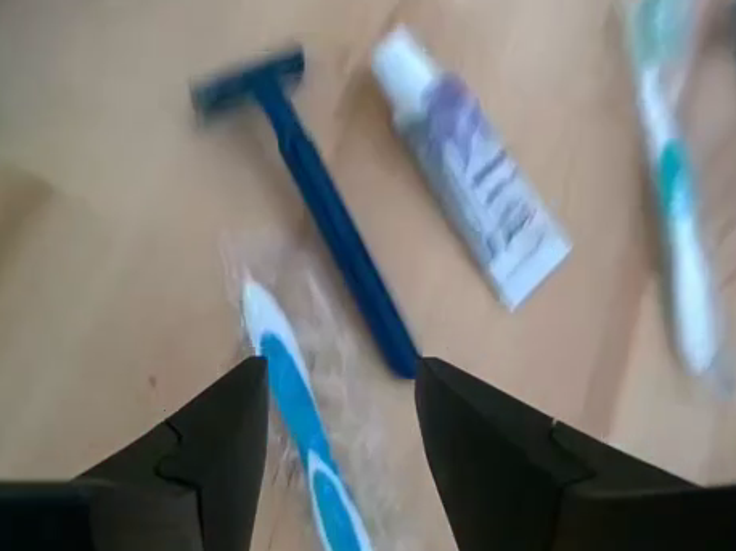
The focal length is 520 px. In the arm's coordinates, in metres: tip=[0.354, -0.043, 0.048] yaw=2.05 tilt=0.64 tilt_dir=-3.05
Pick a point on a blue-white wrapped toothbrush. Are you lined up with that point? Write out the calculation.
Blue-white wrapped toothbrush: at (294, 400)
Going straight down, the gripper lands at: (282, 396)
Gap right in the picture ≈ 0.004 m
Gap up in the picture ≈ -0.001 m
Picture right, in the arm's axes = (cos(yaw), sin(yaw)) = (cos(2.05), sin(2.05)) = (-0.461, 0.887)
Picture up, in the arm's axes = (-sin(yaw), cos(yaw)) = (-0.887, -0.461)
Move = gap right × picture right + gap up × picture up = 0.004 × (-0.461, 0.887) + (-0.001) × (-0.887, -0.461) = (-0.001, 0.004) m
New position = tip + move = (0.354, -0.043) + (-0.001, 0.004) = (0.353, -0.039) m
Distance to move = √((-0.001)² + 0.004²) = 0.004 m
Lined up (within 0.02 m)? 0.004 < 0.02, so yes
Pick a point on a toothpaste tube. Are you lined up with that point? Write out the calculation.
Toothpaste tube: at (471, 177)
Going straight down, the gripper lands at: (282, 396)
Gap right in the picture ≈ 0.062 m
Gap up in the picture ≈ 0.073 m
Picture right, in the arm's axes = (cos(yaw), sin(yaw)) = (cos(2.05), sin(2.05)) = (-0.461, 0.887)
Picture up, in the arm's axes = (-sin(yaw), cos(yaw)) = (-0.887, -0.461)
Move = gap right × picture right + gap up × picture up = 0.062 × (-0.461, 0.887) + 0.073 × (-0.887, -0.461) = (-0.093, 0.021) m
New position = tip + move = (0.354, -0.043) + (-0.093, 0.021) = (0.261, -0.022) m
Distance to move = √((-0.093)² + 0.021²) = 0.095 m
Lined up (within 0.02 m)? 0.095 ≥ 0.02, so no
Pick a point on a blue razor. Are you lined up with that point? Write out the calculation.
Blue razor: at (333, 222)
Going straight down, the gripper lands at: (282, 396)
Gap right in the picture ≈ 0.014 m
Gap up in the picture ≈ 0.055 m
Picture right, in the arm's axes = (cos(yaw), sin(yaw)) = (cos(2.05), sin(2.05)) = (-0.461, 0.887)
Picture up, in the arm's axes = (-sin(yaw), cos(yaw)) = (-0.887, -0.461)
Move = gap right × picture right + gap up × picture up = 0.014 × (-0.461, 0.887) + 0.055 × (-0.887, -0.461) = (-0.055, -0.013) m
New position = tip + move = (0.354, -0.043) + (-0.055, -0.013) = (0.299, -0.056) m
Distance to move = √((-0.055)² + (-0.013)²) = 0.057 m
Lined up (within 0.02 m)? 0.057 ≥ 0.02, so no
